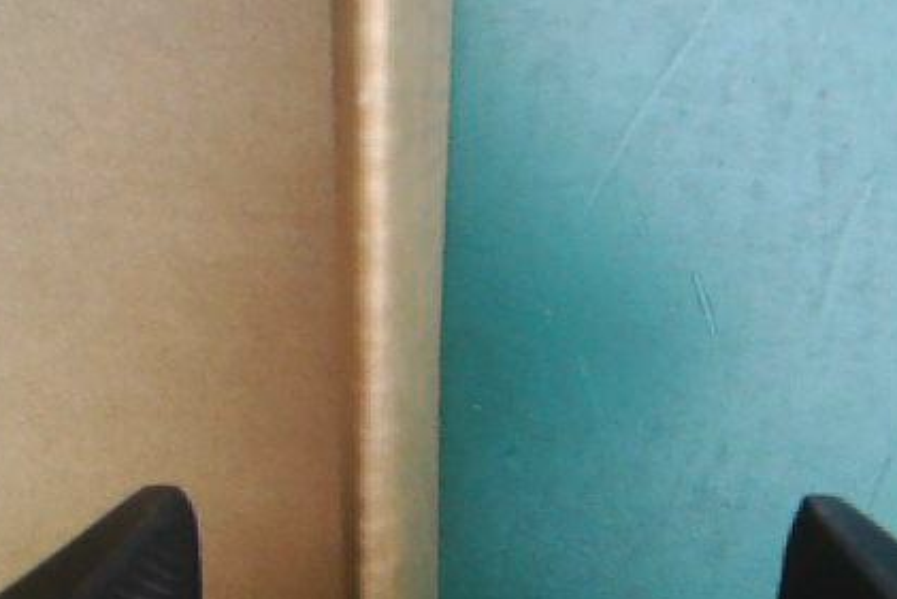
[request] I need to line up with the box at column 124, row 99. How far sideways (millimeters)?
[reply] left 66 millimeters
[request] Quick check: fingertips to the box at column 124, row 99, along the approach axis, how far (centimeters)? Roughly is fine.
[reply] about 9 centimeters
